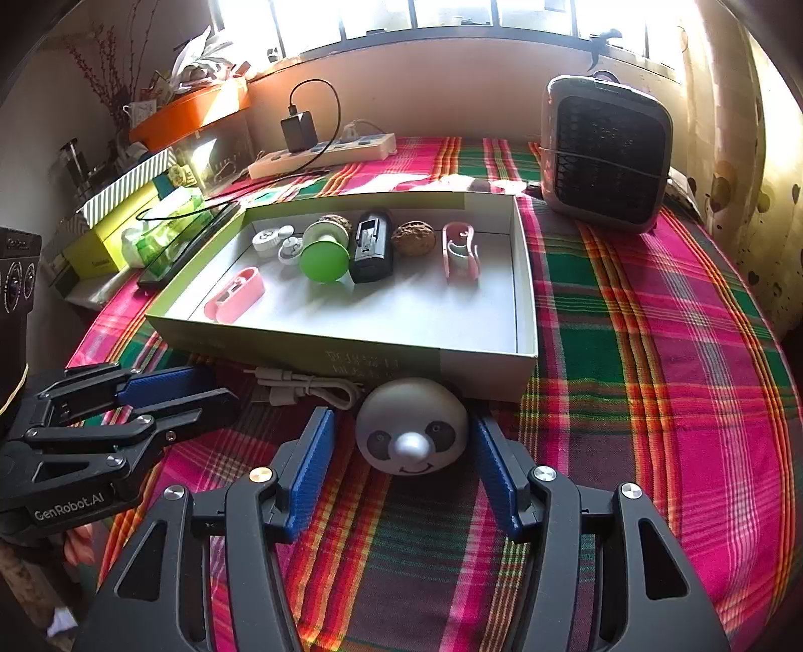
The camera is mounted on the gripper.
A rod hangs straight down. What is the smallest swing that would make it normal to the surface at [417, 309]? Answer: ~1 deg.
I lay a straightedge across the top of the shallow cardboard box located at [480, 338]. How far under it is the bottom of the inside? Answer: ~1.4 inches.
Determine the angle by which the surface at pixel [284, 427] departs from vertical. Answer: ~90 deg.
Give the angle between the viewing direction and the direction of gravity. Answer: ~43 deg.
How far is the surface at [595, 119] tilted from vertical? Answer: ~7 deg.
